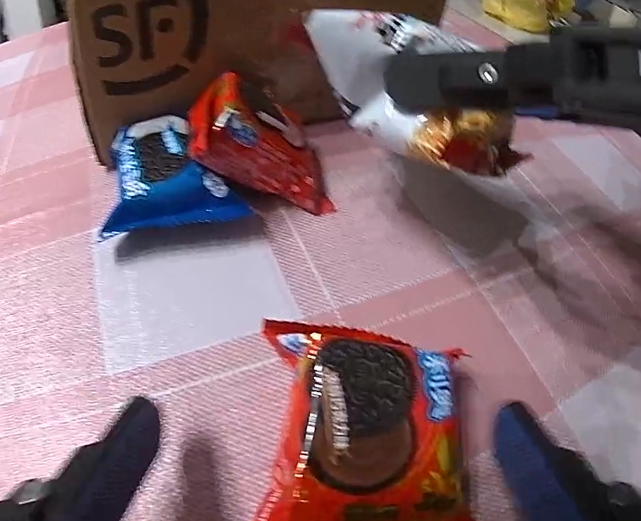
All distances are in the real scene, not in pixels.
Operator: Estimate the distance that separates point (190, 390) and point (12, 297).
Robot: 4.6 inches
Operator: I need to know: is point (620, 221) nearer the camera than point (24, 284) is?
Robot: no
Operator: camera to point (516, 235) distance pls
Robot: 9.6 inches
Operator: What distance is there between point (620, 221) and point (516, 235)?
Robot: 4.7 inches
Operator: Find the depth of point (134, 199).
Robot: 7.4 inches
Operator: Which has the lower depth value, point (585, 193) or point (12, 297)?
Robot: point (12, 297)
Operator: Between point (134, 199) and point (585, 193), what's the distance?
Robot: 12.4 inches
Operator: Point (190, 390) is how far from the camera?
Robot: 6.7 inches
